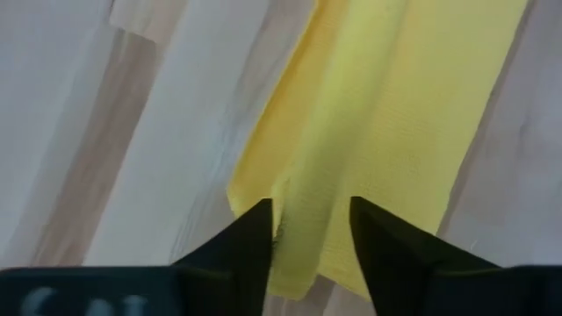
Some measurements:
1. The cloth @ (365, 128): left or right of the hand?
right
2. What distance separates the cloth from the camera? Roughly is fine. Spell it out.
fourteen centimetres
